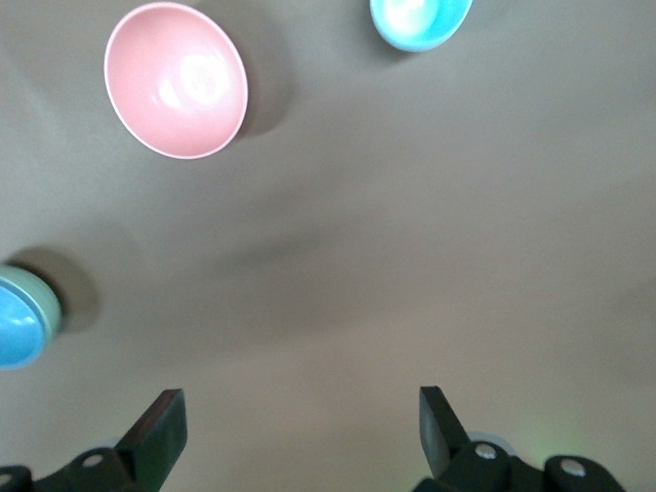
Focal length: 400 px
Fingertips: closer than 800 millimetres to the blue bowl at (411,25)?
yes
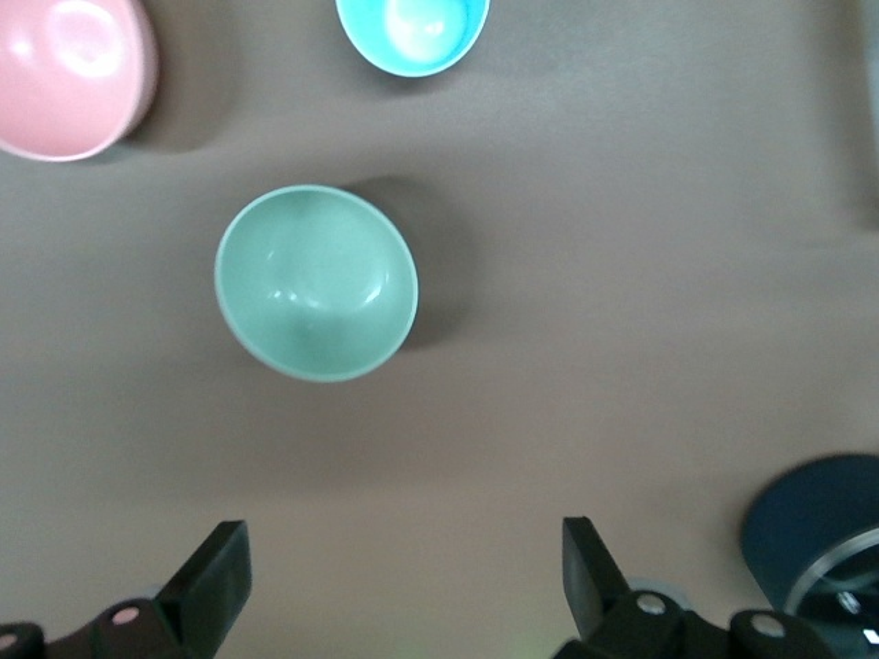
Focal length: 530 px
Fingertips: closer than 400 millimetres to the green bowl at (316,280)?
yes
